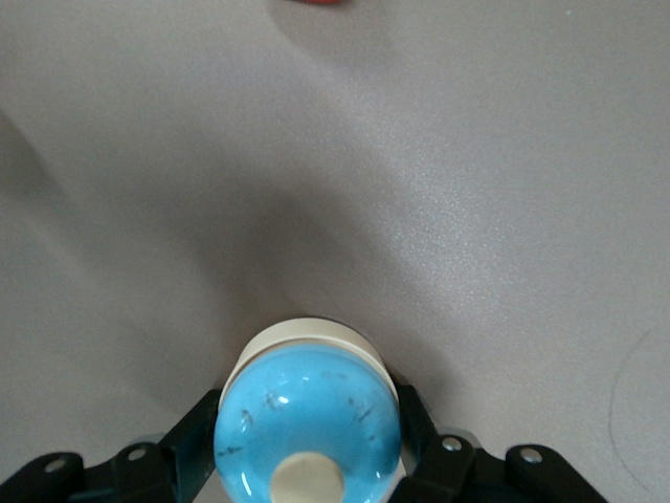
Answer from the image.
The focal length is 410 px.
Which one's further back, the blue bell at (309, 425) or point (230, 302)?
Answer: Point (230, 302).
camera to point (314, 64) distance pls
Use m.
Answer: 0.131 m.
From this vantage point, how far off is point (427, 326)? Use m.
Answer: 0.145 m.
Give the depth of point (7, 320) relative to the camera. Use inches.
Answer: 5.5 in.
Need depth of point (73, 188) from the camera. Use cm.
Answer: 13.5 cm.
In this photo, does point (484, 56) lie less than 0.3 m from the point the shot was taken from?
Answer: Yes.
